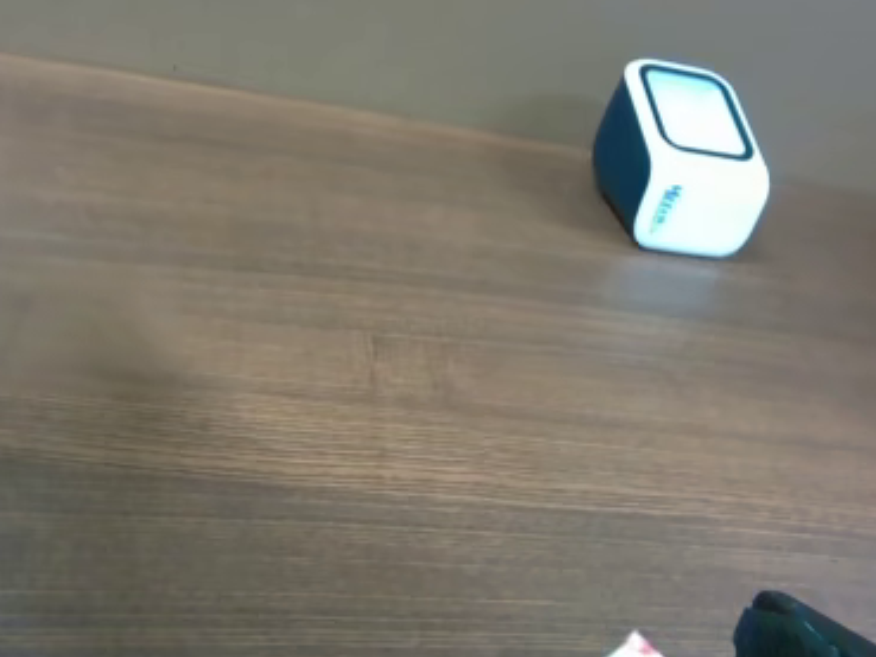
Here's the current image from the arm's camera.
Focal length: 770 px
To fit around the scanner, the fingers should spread 0.116 m.
